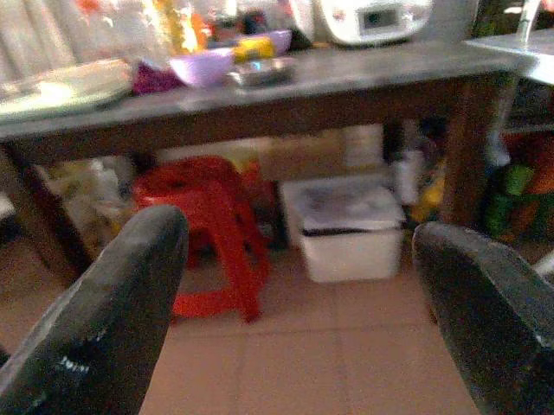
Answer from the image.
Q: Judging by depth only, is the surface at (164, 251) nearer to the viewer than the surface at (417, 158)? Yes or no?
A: yes
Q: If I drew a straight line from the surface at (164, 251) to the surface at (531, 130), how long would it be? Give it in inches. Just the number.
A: 49.0
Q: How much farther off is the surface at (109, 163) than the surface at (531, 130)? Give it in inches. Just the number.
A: 10.4
